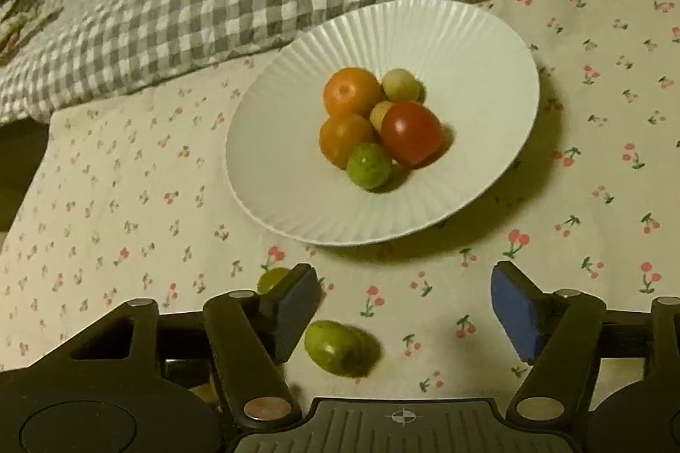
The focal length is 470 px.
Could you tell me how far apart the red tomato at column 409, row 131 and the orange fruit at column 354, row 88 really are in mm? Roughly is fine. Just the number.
62
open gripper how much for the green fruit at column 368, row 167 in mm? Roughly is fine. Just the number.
27
